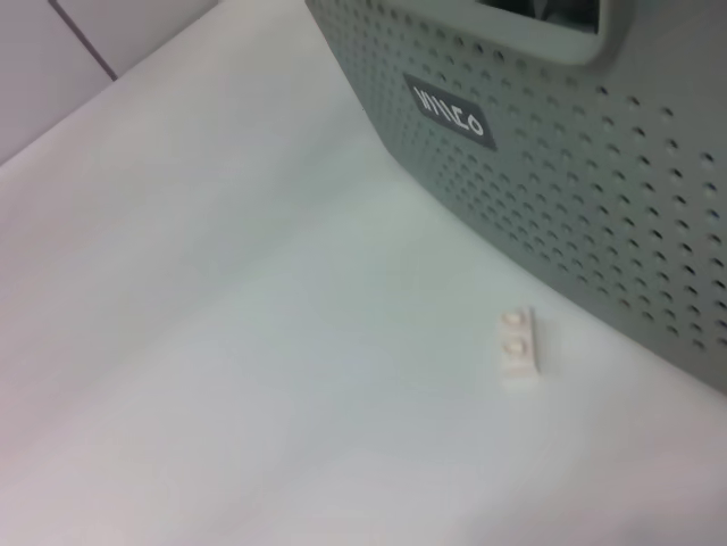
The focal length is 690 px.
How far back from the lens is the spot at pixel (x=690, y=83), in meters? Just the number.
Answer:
0.155
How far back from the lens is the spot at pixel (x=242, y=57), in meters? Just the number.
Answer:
0.636
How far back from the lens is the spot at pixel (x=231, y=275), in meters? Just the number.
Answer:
0.444
